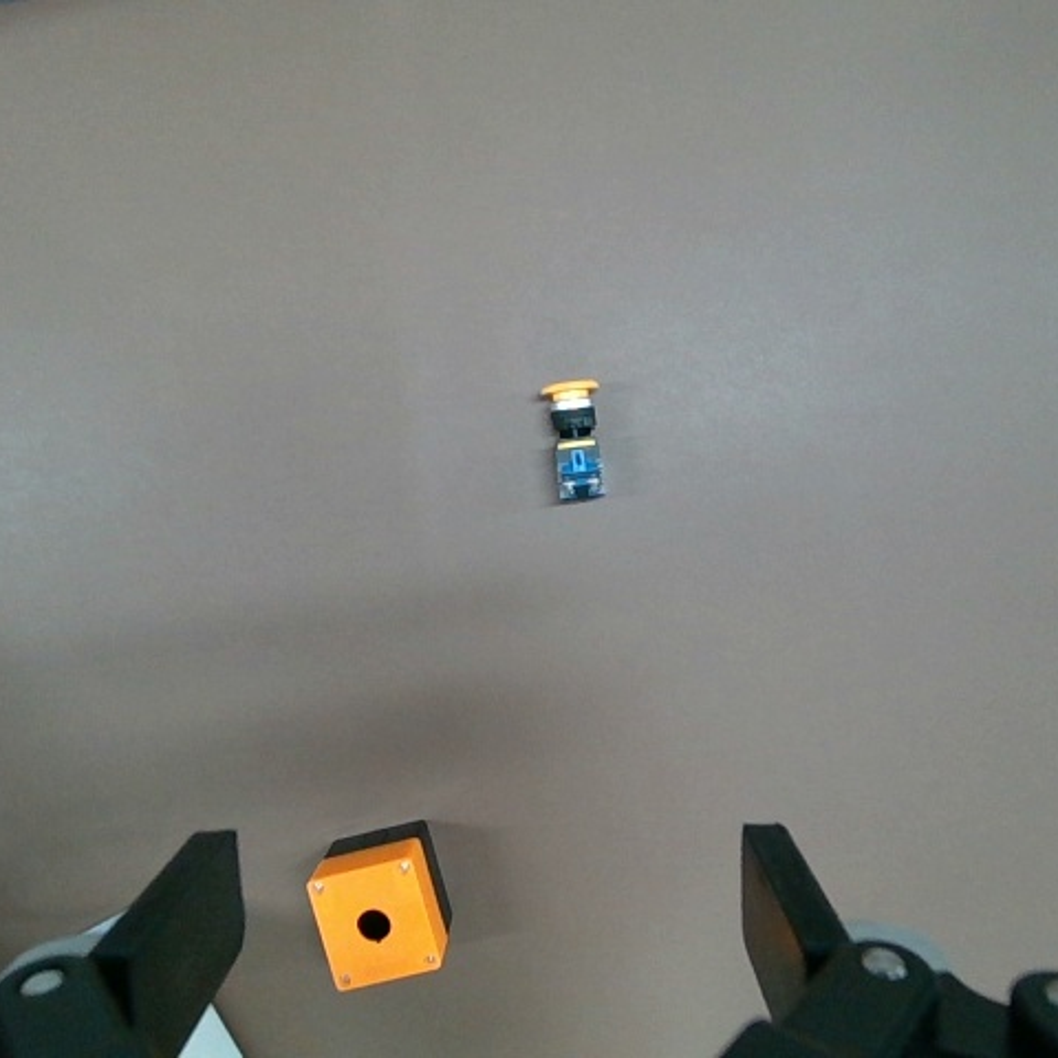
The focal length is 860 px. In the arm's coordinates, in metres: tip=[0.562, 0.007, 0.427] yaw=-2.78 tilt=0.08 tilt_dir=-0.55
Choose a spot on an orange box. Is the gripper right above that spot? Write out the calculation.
Orange box: at (378, 893)
Where the gripper would land: (554, 583)
Offset right in the picture ≈ -0.114 m
Offset up in the picture ≈ -0.194 m
Picture right, in the arm's axes = (cos(yaw), sin(yaw)) = (cos(-2.78), sin(-2.78)) = (-0.935, -0.354)
Picture up, in the arm's axes = (-sin(yaw), cos(yaw)) = (0.354, -0.935)
Move = offset right * picture right + offset up * picture up = -0.114 * (-0.935, -0.354) + (-0.194) * (0.354, -0.935) = (0.038, 0.222) m
Target = tip + move = (0.562, 0.007) + (0.038, 0.222) = (0.600, 0.229) m
Length of the move = sqrt(0.038^2 + 0.222^2) = 0.225 m
Lined up (within 0.02 m)? 0.225 >= 0.02, so no
